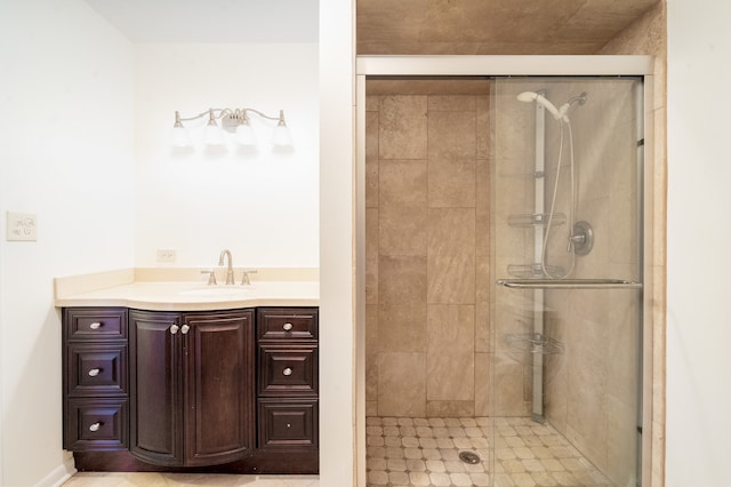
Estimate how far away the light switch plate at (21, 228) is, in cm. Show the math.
Edges: (6, 226), (37, 226)
Real span ~ 14.1 cm
Span in pixels = 37 - 6 = 31 px
Focal length ~ 340 px
Depth = focal length * real span / span in pixels = 340 * 14.1 / 31 = 154.6 cm
